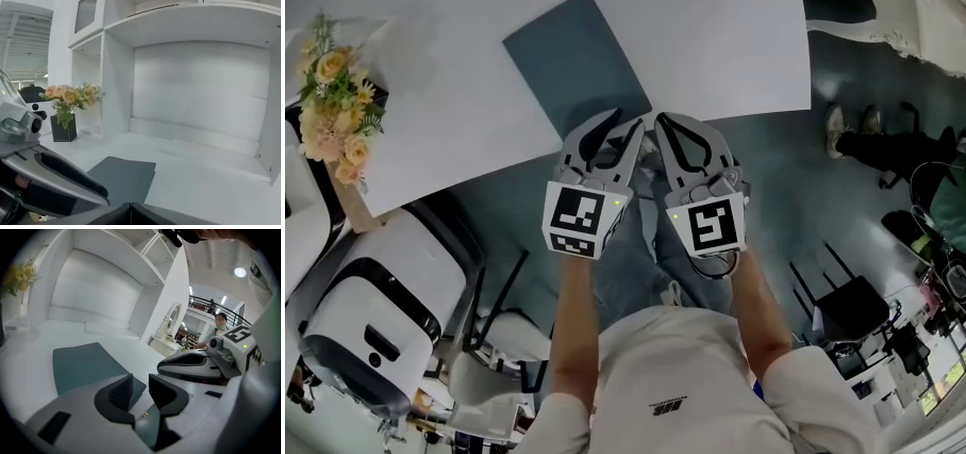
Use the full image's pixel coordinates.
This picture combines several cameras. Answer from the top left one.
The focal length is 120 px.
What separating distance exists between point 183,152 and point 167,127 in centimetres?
22.6

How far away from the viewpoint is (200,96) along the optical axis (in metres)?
0.56

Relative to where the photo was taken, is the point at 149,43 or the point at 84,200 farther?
the point at 149,43

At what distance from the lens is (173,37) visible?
57.3cm

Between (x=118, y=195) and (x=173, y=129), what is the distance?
48.2 centimetres

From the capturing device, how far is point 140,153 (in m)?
0.41

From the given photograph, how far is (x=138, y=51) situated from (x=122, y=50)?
119 millimetres

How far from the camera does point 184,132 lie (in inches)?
23.19

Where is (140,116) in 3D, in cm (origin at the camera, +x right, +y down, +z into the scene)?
(0.0, 2.6, 73.4)

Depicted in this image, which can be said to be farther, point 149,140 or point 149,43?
point 149,43

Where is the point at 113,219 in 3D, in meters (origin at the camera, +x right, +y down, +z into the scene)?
(-0.018, 0.072, 0.059)

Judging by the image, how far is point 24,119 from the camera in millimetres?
92

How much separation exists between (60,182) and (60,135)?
1.612 feet

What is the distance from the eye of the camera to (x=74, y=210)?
6.7 cm

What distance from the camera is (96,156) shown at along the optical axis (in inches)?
14.35

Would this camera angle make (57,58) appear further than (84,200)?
Yes

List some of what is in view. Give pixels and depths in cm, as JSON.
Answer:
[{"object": "notebook", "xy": [122, 174], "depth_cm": 26.8}]

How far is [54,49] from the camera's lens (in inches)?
52.86
